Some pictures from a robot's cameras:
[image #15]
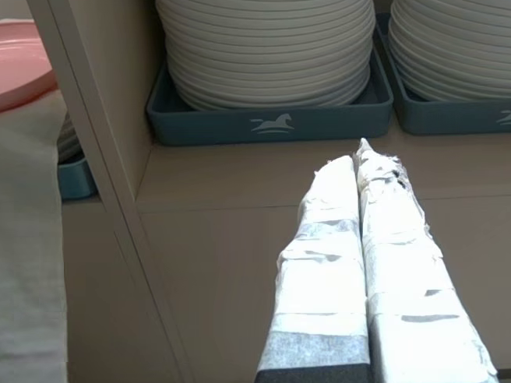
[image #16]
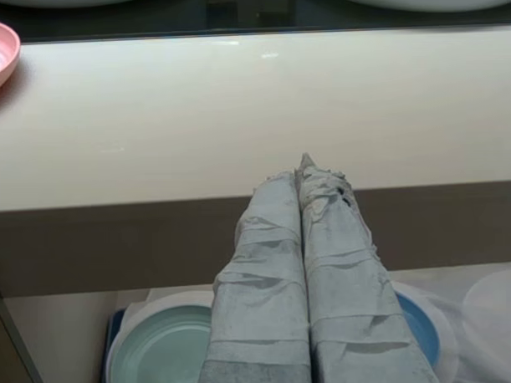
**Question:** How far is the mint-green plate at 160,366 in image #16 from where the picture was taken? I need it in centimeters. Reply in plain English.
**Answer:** The mint-green plate at 160,366 in image #16 sits about 72.7 cm away.

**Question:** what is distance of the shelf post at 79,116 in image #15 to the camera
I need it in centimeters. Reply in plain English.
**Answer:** 43.9 cm, roughly.

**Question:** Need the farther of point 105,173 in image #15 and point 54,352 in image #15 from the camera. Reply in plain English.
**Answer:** The more distant is point 54,352 in image #15.

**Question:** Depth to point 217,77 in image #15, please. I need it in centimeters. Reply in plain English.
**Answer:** Somewhere near 51.7 cm.

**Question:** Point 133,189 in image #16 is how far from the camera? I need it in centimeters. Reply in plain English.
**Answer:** 37.9 cm from the camera.

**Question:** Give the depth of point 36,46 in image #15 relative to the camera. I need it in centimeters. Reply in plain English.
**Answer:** Its depth is about 58.4 cm.

